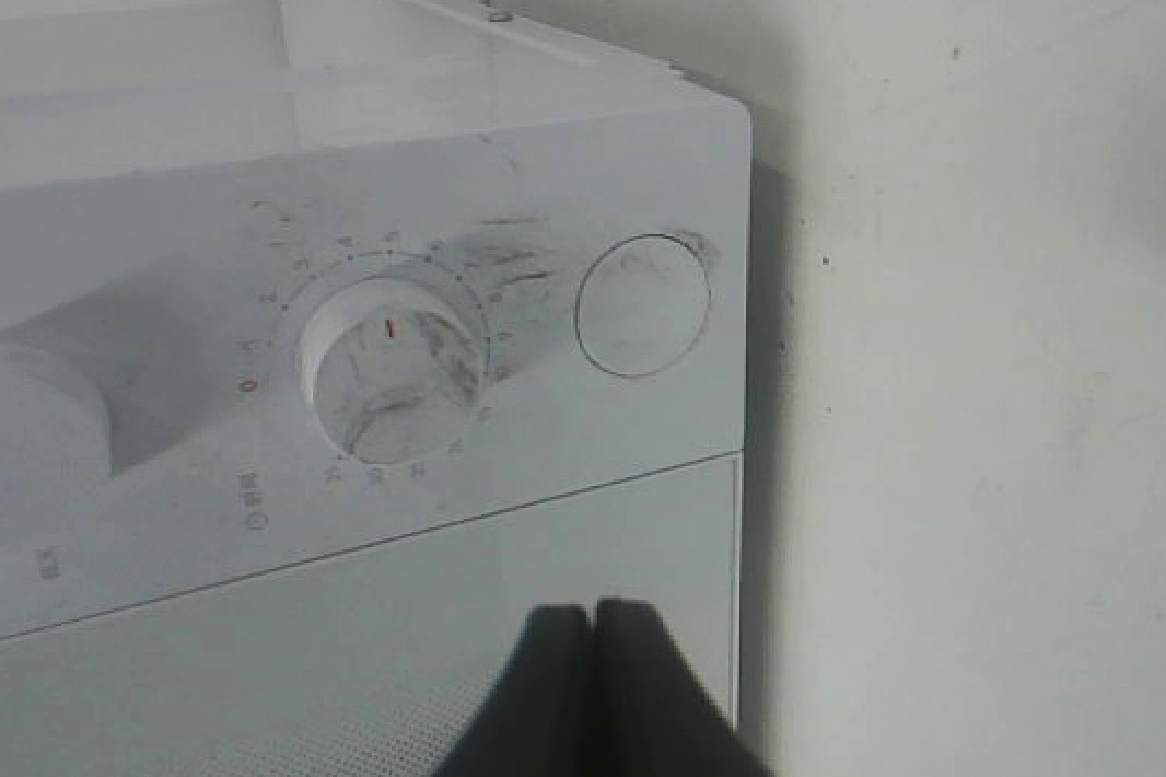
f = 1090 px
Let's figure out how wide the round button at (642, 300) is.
35 millimeters.
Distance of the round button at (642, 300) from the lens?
257 millimeters.
